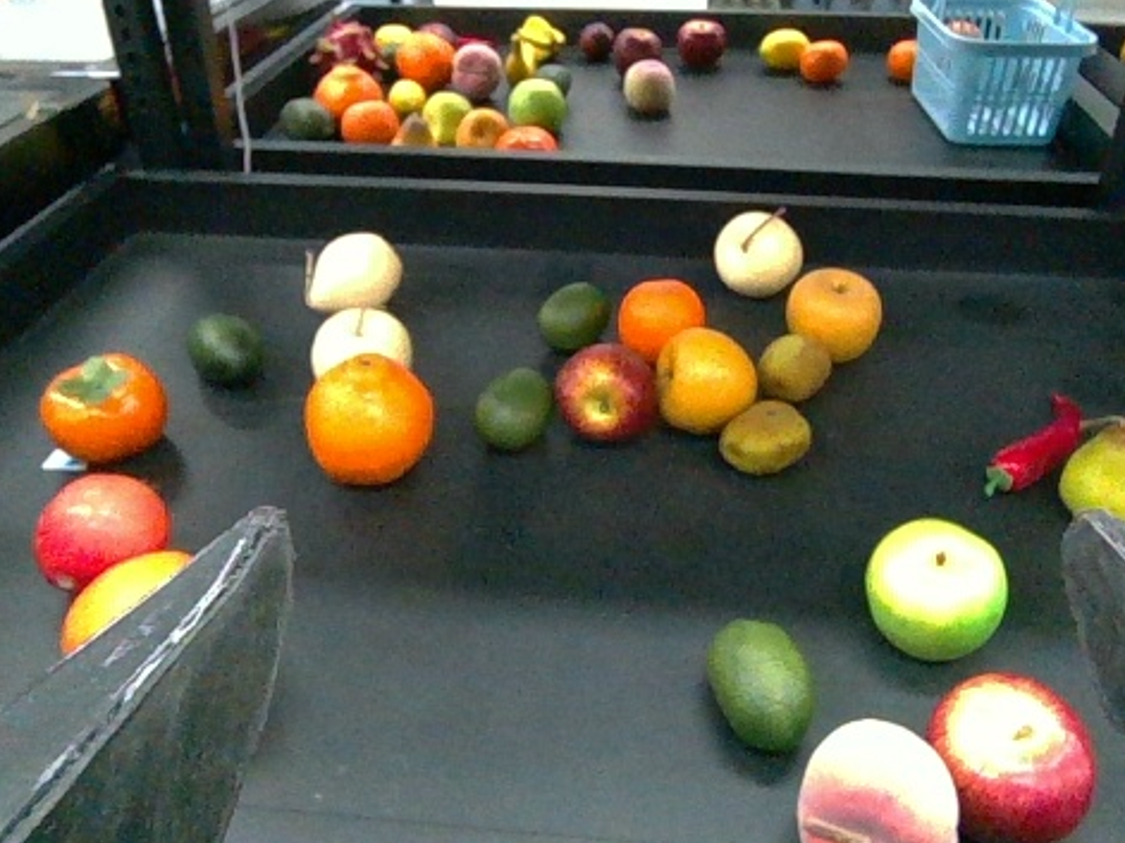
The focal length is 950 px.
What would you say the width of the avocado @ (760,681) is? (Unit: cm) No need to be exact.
roughly 6 cm

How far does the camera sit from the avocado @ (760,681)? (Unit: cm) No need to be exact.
roughly 53 cm

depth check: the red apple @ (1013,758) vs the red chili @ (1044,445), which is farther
the red chili

